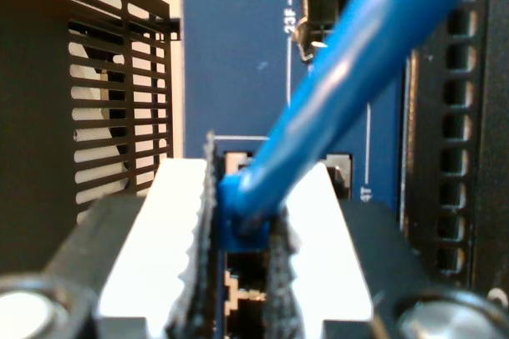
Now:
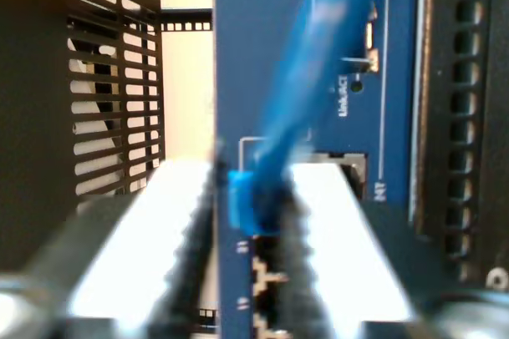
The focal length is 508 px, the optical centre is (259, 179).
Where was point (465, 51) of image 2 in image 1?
[459, 33]
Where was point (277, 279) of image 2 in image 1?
[248, 297]
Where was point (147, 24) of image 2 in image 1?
[156, 31]
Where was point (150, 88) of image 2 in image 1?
[159, 95]
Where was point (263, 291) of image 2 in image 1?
[235, 311]
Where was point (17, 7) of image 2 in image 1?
[14, 10]
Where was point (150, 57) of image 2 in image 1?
[158, 64]
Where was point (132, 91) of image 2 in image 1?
[139, 98]
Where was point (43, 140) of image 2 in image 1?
[41, 146]
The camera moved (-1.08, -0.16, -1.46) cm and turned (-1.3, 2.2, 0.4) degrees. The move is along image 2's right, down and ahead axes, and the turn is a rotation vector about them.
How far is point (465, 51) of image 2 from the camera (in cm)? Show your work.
Match in image 1: (459, 33)
Lens distortion: small
Corrected for the turn = (459, 33) rotated by (1.3, -2.2, -0.4) degrees = (437, 21)
Parallax in y = 21 - 51 = -30 px
Pixels from centre = 21 - 179 = -158 px
Depth = (focal length * move down - pixels from centre * move ahead) / parallax = (508 * (-0.16) - (-158) * (-1.46)) / (-30) = (-81.28 - 230.68) / (-30) = -311.96 / (-30) = 10.4 cm
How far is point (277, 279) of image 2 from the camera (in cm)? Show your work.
Match in image 1: (248, 297)
Lens distortion: small
Corrected for the turn = (248, 297) rotated by (1.3, -2.2, -0.4) degrees = (229, 285)
Parallax in x = 229 - 277 = -48 px
Pixels from centre = 229 - 259 = -30 px
Depth = (focal length * move right - pixels from centre * move ahead) / parallax = (508 * (-1.08) - (-30) * (-1.46)) / (-48) = (-548.64 - 43.8) / (-48) = -592.44 / (-48) = 12.3 cm
